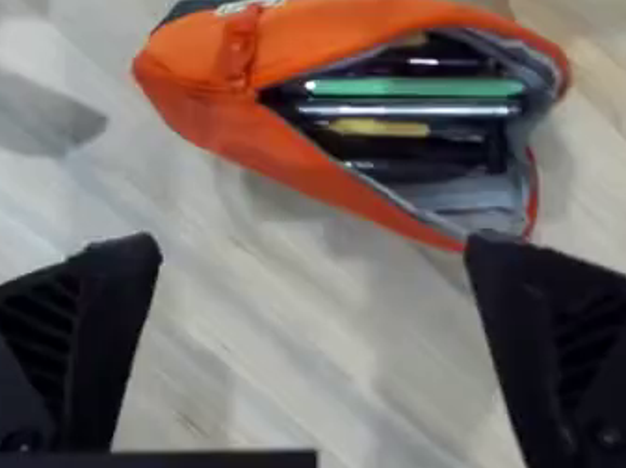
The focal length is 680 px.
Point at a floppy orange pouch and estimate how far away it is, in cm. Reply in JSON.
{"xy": [234, 62], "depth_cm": 31.6}
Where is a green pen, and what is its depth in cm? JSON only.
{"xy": [370, 86], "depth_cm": 36.7}
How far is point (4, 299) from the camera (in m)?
0.151
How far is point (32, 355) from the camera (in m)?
0.137
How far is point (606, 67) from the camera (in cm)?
39.3
